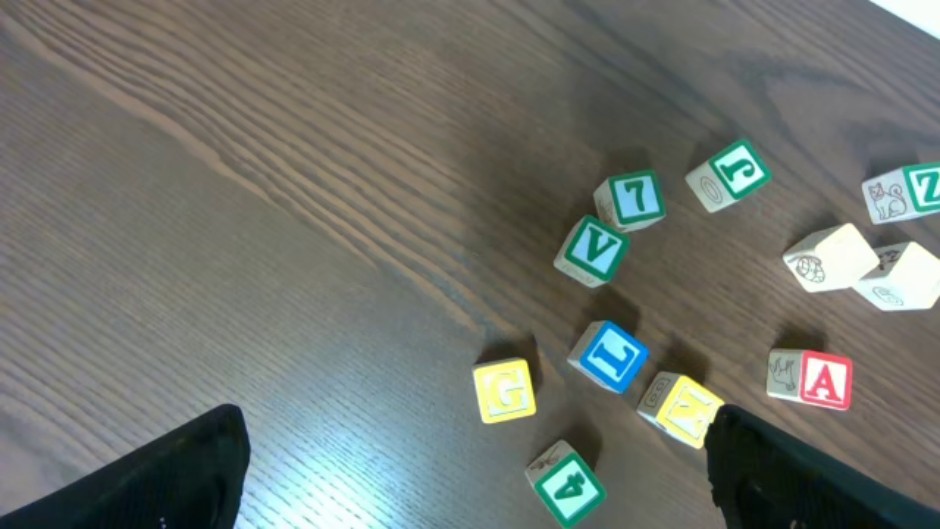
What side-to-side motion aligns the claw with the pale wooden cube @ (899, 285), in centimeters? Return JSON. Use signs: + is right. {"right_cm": 25.3}
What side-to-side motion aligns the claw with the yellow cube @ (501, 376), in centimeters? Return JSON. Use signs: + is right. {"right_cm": 1.6}
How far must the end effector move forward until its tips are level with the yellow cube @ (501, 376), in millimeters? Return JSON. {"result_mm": 138}
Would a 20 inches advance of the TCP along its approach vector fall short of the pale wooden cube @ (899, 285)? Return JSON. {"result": false}
